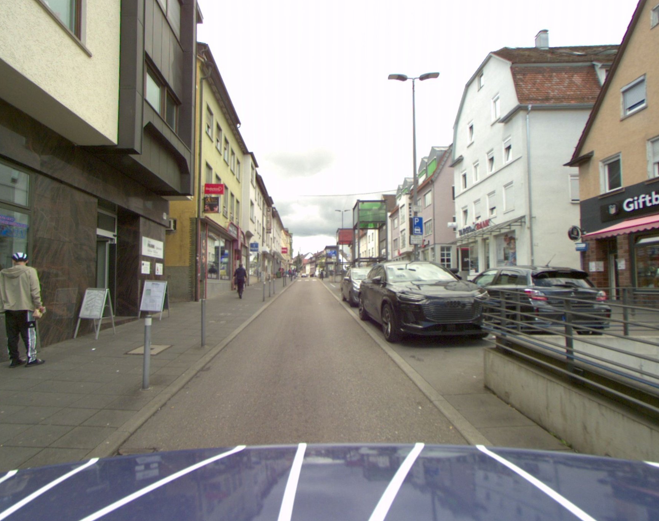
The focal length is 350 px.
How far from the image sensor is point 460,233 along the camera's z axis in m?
29.2

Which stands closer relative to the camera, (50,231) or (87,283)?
(50,231)

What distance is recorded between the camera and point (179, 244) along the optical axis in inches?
554

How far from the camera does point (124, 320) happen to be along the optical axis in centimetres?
917

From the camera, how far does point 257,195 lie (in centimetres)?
3177

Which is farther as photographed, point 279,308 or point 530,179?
point 530,179

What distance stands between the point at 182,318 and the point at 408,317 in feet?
24.7

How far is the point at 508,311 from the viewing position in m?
4.22

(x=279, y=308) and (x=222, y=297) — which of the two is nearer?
(x=279, y=308)

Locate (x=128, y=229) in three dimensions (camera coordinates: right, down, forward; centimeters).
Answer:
(-567, -85, 930)

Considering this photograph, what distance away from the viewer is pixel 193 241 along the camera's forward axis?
1411 centimetres

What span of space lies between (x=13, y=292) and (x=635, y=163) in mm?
18978

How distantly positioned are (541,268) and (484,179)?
26.0ft

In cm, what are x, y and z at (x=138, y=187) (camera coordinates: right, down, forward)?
(-527, -198, 913)

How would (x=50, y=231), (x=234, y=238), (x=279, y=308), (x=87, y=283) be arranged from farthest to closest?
1. (x=234, y=238)
2. (x=279, y=308)
3. (x=87, y=283)
4. (x=50, y=231)

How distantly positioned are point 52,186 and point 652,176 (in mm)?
18236

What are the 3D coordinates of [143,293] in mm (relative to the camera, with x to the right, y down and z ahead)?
(-5304, 934, 9370)

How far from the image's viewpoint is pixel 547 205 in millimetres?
20516

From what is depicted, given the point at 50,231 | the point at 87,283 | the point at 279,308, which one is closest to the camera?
the point at 50,231

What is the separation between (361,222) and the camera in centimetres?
2124

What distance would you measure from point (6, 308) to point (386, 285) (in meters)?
6.49

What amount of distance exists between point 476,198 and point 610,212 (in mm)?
11886

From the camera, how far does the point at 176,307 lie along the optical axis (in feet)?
42.1
